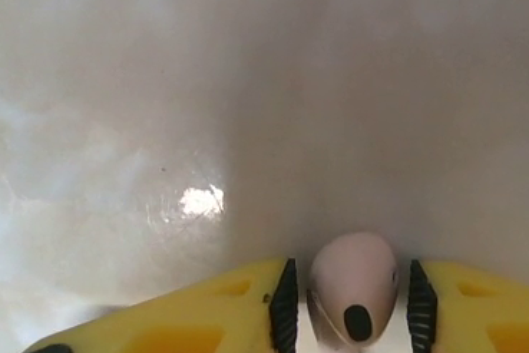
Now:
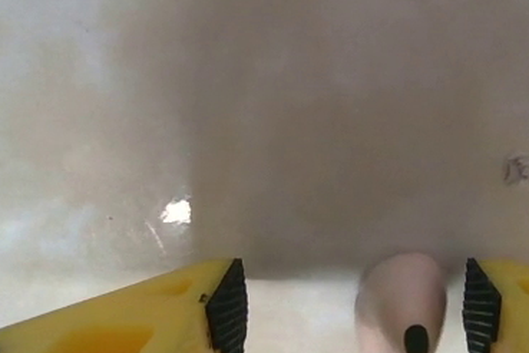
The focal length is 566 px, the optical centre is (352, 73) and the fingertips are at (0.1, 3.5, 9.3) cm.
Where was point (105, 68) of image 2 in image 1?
[164, 1]
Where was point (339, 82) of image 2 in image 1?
[423, 20]
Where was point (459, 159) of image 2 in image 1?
out of view
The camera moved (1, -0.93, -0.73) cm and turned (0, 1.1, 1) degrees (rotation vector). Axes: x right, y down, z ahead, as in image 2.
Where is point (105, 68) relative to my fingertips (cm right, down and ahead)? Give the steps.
In image 1: (164, 1)
Lens distortion: small
Without the rotation = (164, 1) rotated by (0, -1.1, -1) degrees = (151, 4)
Shift in y = 4 − 68 = -64 px
Pixels from centre = 4 − 73 = -69 px
Depth = (focal length × move down − pixels from centre × move ahead) ÷ shift = (566 × (-0.93) − (-69) × (-0.73)) ÷ (-64) = (-526.38 − 50.37) ÷ (-64) = -576.75 ÷ (-64) = 9.0 cm
Right of the camera = (x − centre x) × depth ÷ focal length = (105 − 352) × 9.0 ÷ 566 = -3.9 cm
Down from the camera = (y − centre y) × depth ÷ focal length = (68 − 73) × 9.0 ÷ 566 = -0.1 cm
From the fingertips = (right, down, depth) − fingertips = (-3.9, -0.1, 9.0) − (0.1, 3.5, 9.3) = (-4.0, -3.6, -0.3) cm
Between the fingers? no
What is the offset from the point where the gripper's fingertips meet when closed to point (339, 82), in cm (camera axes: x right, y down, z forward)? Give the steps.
In image 1: (423, 20)
Lens distortion: small
Without the rotation = (423, 20) rotated by (0, -1.1, -1) degrees = (411, 19)
Shift in x = 411 − 339 = 72 px
Pixels from centre = 411 − 352 = 59 px
Depth = (focal length × move right − pixels from centre × move ahead) ÷ shift = (566 × 1 − 59 × (-0.73)) ÷ 72 = (566 − (-43.07)) ÷ 72 = 609.07 ÷ 72 = 8.5 cm
Right of the camera = (x − centre x) × depth ÷ focal length = (339 − 352) × 8.5 ÷ 566 = -0.2 cm
Down from the camera = (y − centre y) × depth ÷ focal length = (82 − 73) × 8.5 ÷ 566 = 0.1 cm
From the fingertips = (right, down, depth) − fingertips = (-0.2, 0.1, 8.5) − (0.1, 3.5, 9.3) = (-0.3, -3.4, -0.8) cm
Between the fingers? no
